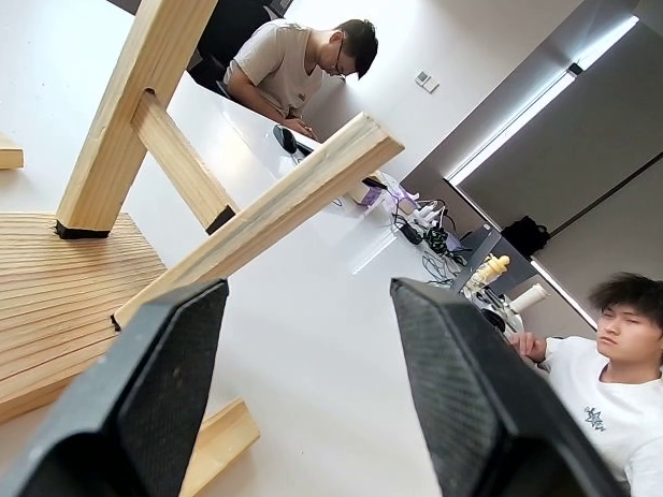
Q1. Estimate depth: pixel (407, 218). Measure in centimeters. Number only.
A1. 145.3

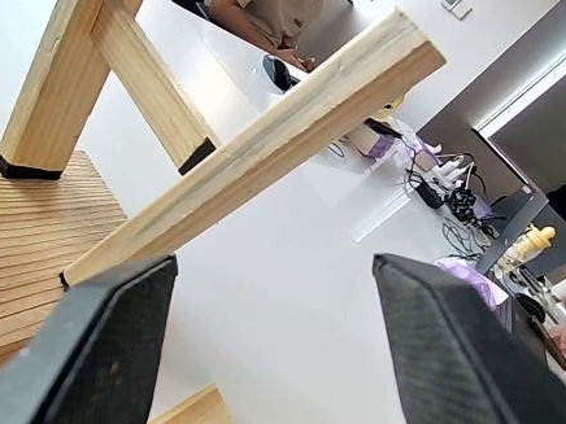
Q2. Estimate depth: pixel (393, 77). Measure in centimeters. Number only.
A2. 14.5

